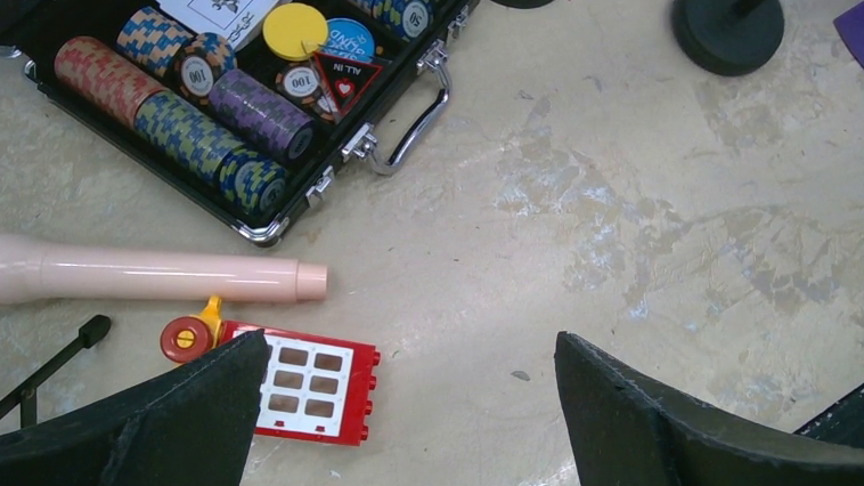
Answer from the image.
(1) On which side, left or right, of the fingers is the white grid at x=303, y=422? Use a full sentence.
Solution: In the photo, the white grid at x=303, y=422 is found to the left of the gripper.
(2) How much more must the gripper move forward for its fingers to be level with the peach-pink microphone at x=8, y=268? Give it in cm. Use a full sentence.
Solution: The fingertips would come level with the peach-pink microphone at x=8, y=268 after a forward move of 10.9 cm.
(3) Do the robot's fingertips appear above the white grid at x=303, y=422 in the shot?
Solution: Yes.
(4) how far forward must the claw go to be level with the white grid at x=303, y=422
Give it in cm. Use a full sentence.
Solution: For the fingertips to be even with the white grid at x=303, y=422, the arm must advance 4.4 cm.
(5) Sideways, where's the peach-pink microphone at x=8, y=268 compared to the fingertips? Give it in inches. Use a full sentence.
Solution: With respect to the gripper tips, the lateral displacement of the peach-pink microphone at x=8, y=268 is 9.8 in left.
